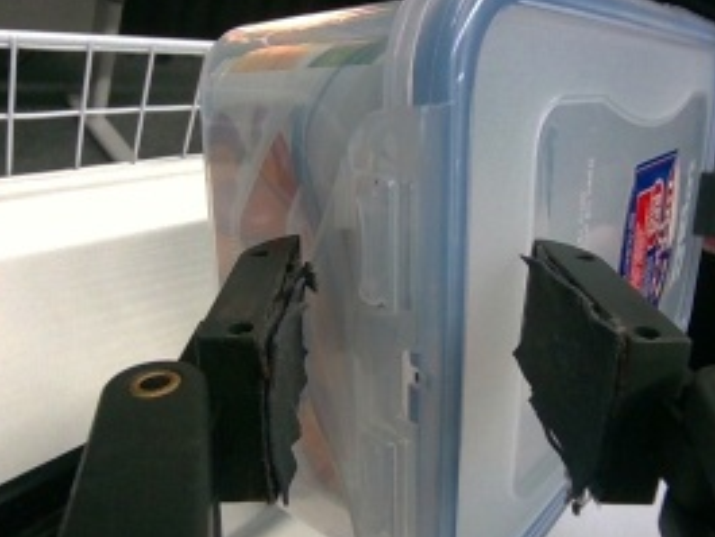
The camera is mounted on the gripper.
> I want to know how far the surface at (317, 211) is from the surface at (106, 446). Round it. Don't use digits.
seven centimetres
> Quick one: the surface at (462, 22) or the surface at (362, 338), which is farther out from the camera?
the surface at (362, 338)
> Find the container and give the pixel.
(489, 214)
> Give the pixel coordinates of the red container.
no red container in view
